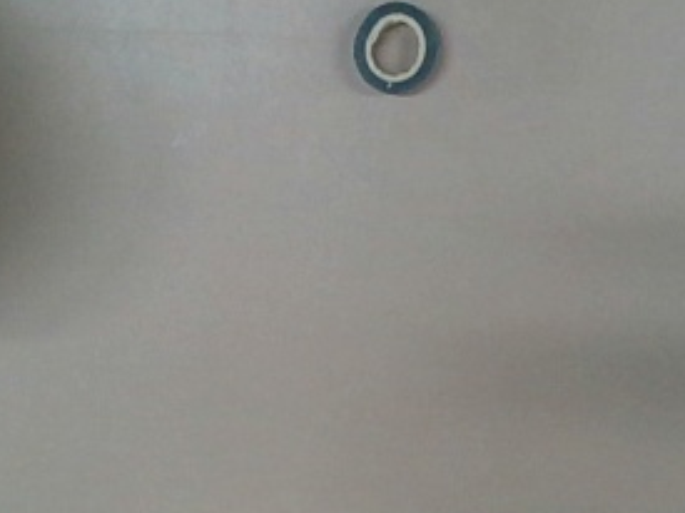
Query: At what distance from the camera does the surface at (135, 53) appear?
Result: around 601 mm
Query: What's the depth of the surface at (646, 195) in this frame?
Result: around 594 mm
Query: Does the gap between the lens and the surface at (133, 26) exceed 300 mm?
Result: yes
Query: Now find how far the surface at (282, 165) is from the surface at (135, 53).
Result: around 115 mm
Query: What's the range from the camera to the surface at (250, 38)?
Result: around 595 mm
